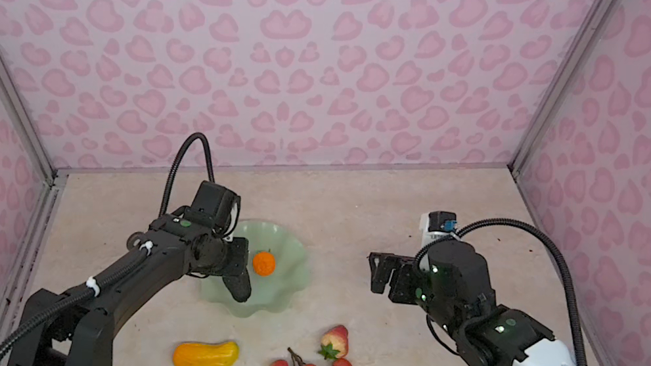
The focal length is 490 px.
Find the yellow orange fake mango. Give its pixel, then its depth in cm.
(221, 355), 88.8 cm
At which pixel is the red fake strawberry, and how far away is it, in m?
(334, 342), 0.888 m
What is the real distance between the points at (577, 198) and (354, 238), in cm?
48.8
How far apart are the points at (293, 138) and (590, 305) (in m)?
0.736
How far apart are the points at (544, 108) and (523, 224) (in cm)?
60.9
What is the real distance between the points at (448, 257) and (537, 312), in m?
0.510
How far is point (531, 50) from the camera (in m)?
1.027
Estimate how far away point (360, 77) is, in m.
1.078
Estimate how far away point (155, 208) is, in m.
1.158
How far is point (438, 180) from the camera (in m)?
1.220
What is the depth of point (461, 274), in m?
0.593
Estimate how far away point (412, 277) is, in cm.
72.4
